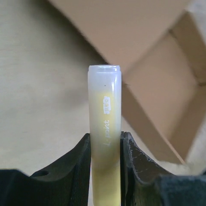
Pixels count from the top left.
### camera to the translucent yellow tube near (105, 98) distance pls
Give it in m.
0.118 m

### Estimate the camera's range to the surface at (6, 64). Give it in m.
0.241 m

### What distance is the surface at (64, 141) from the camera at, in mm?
267 mm

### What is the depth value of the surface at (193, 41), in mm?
415 mm

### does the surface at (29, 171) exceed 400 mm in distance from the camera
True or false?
False

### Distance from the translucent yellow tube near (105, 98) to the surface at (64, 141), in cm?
16.9 cm

